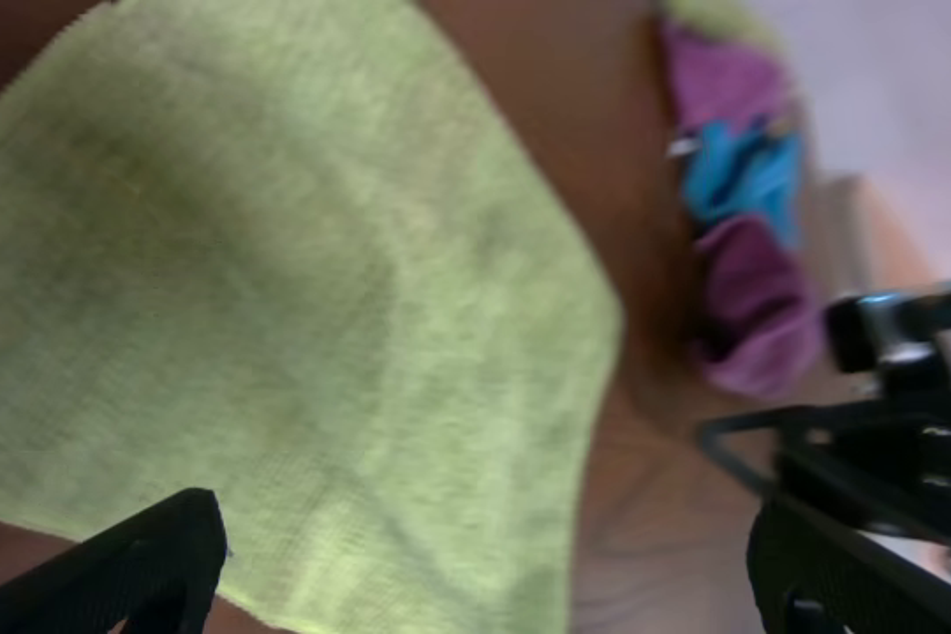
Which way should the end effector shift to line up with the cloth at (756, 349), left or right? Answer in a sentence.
Aligning the TCP with the cloth at (756, 349) requires a shift to the right.
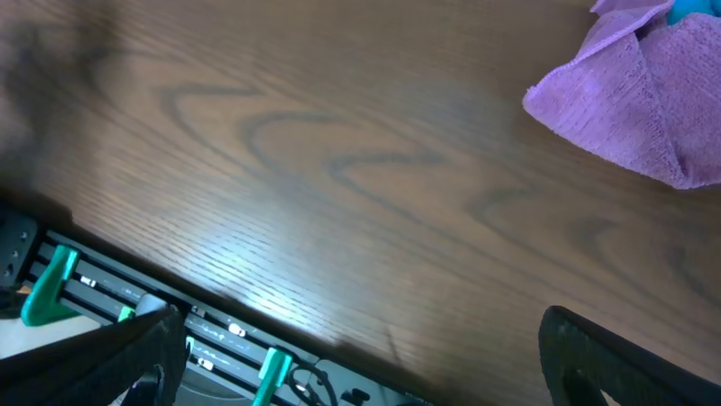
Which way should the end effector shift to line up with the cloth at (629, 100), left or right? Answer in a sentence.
Aligning the TCP with the cloth at (629, 100) requires a shift to the right.
